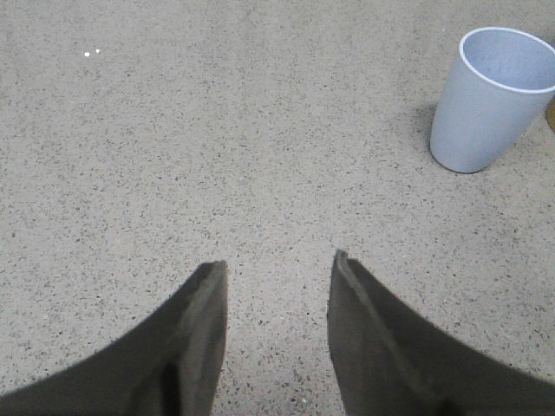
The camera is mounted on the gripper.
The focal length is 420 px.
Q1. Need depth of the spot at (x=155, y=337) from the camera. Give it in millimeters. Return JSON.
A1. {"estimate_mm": 77}

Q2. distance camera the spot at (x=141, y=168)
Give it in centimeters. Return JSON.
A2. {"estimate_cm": 37.0}

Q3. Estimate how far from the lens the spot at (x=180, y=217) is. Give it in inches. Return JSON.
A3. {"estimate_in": 13.5}

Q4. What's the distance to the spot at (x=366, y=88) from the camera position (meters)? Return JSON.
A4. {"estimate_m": 0.450}

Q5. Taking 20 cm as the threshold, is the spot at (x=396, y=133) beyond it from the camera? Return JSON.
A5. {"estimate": true}

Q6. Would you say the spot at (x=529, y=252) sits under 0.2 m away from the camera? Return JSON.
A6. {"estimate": false}

